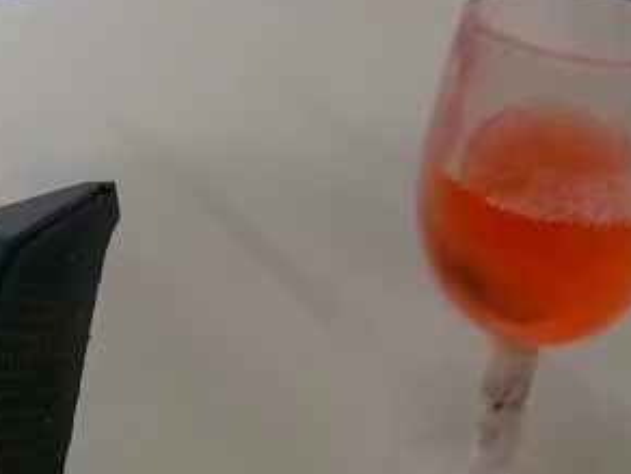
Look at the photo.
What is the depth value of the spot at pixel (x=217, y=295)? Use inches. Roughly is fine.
The spot at pixel (x=217, y=295) sits about 15 in away.
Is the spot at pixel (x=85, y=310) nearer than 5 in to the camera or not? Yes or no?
yes
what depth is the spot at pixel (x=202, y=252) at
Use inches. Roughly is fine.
16 in.
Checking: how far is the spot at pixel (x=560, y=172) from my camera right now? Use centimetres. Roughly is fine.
Close to 19 cm.
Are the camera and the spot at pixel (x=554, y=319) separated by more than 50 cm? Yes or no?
no
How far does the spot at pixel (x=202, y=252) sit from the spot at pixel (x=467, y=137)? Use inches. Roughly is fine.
9 in
